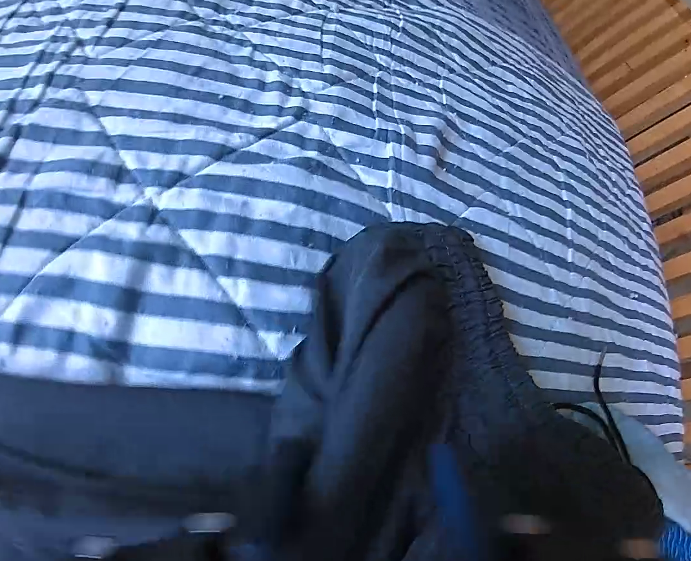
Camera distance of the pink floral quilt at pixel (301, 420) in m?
I don't see a pink floral quilt.

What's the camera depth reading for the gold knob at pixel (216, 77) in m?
I can't answer that: there isn't a gold knob in the photo.

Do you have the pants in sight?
yes

